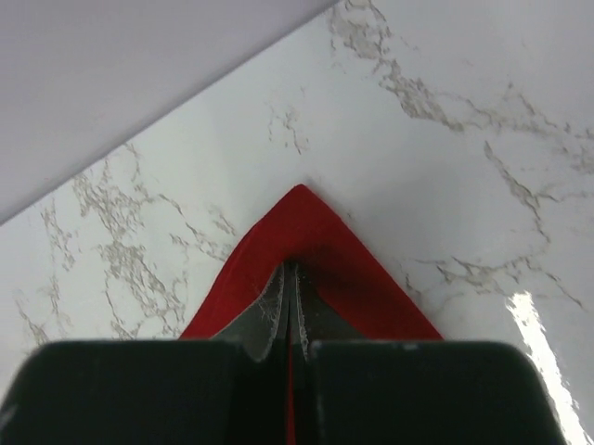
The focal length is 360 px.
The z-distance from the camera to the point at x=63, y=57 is 12.2 centimeters.
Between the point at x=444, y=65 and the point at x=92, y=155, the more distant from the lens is the point at x=92, y=155.
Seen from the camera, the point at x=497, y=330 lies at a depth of 12.4 centimeters.
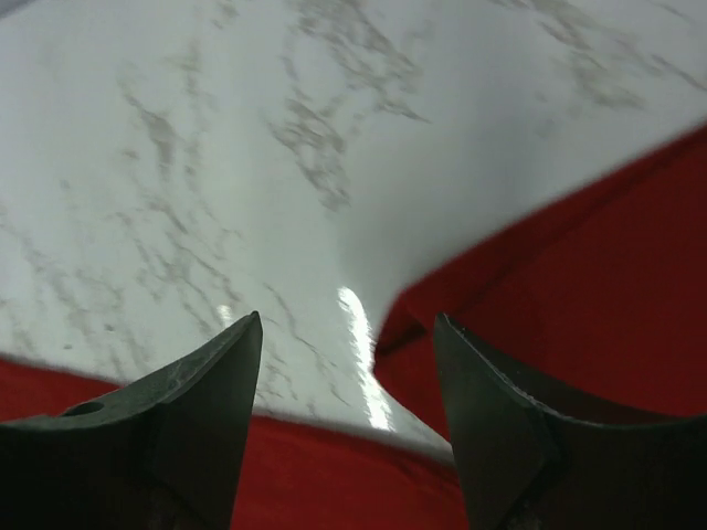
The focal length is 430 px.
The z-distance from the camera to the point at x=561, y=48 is 14.9 centimeters.
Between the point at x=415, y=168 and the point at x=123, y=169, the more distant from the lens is the point at x=123, y=169.
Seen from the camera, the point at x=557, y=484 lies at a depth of 6.1 centimeters.
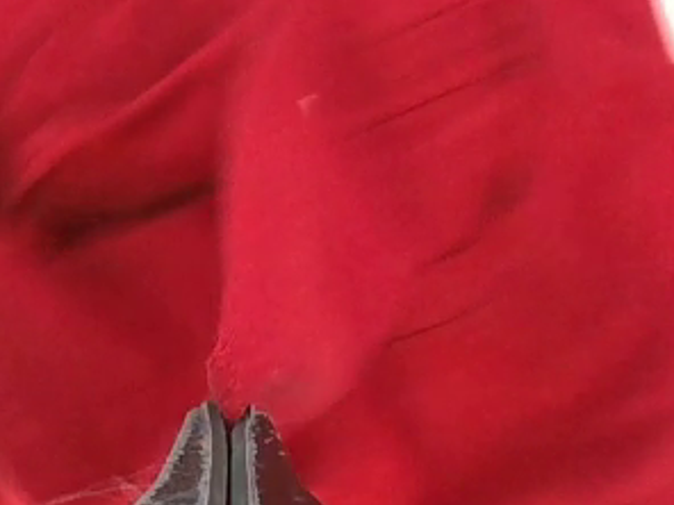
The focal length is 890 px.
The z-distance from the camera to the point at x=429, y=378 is 30.5 centimeters.
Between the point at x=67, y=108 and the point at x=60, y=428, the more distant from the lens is the point at x=67, y=108.
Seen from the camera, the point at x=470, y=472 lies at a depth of 30.3 centimeters.
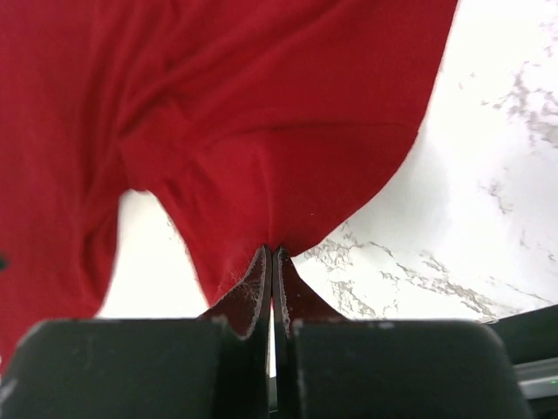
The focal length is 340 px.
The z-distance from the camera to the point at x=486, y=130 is 19.6 centimeters.
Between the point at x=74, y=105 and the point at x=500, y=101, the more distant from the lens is the point at x=74, y=105.
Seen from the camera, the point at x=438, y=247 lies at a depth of 21.1 centimeters.
